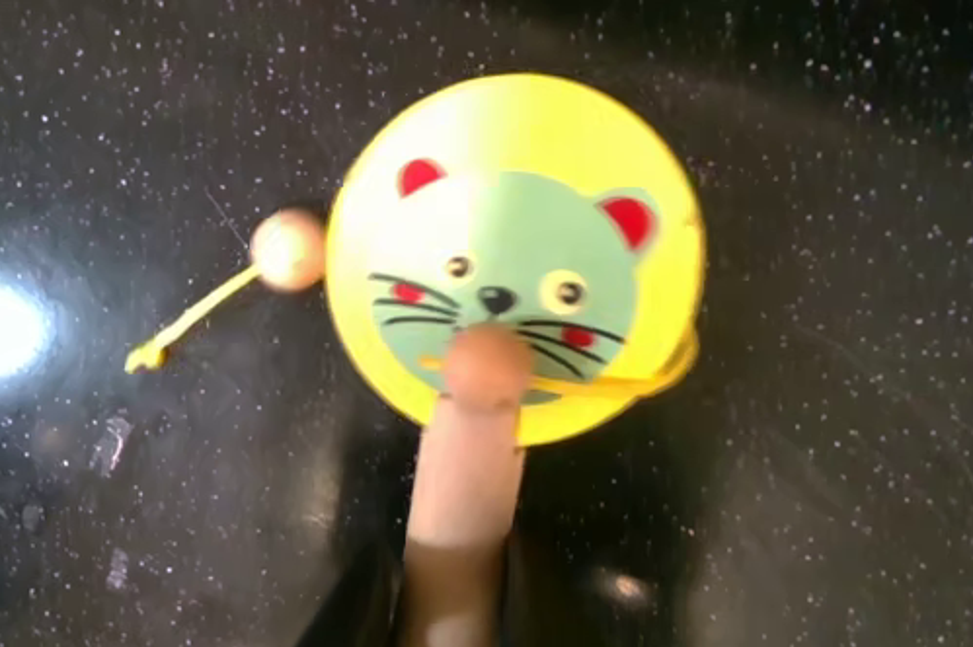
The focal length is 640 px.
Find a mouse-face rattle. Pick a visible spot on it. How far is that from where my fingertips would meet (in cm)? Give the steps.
Where the fingertips would meet: pixel (404, 583), depth ~ 9.7 cm
Mouse-face rattle: pixel (515, 223), depth ~ 8.0 cm
Forward = object depth - fingertip depth = 8.0 - 9.7 = -1.7 cm
Right of the fingertips ~ 1.4 cm
Down from the fingertips ~ -5.1 cm
Distance = sqrt(forward**2 + right**2 + down**2) = sqrt((-1.7)**2 + 1.4**2 + (-5.1)**2) = 5.6 cm
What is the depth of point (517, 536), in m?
0.085
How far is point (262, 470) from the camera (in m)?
0.102
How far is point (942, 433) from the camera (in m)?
0.086
